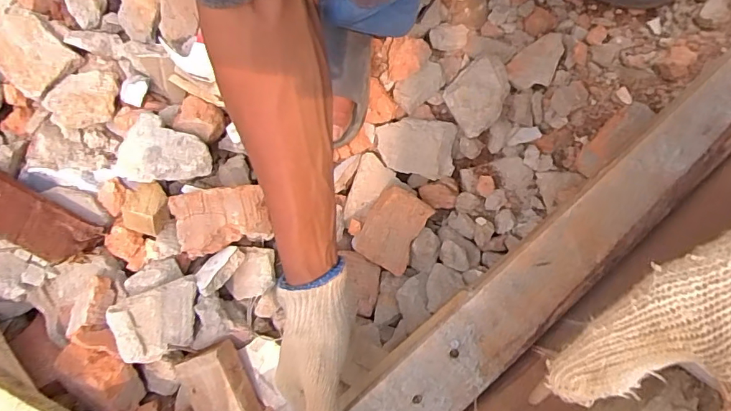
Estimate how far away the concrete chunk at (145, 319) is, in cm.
51.5
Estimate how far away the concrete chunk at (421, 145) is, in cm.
54.9
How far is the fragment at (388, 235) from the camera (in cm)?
53.7
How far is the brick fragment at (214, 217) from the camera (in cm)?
54.6
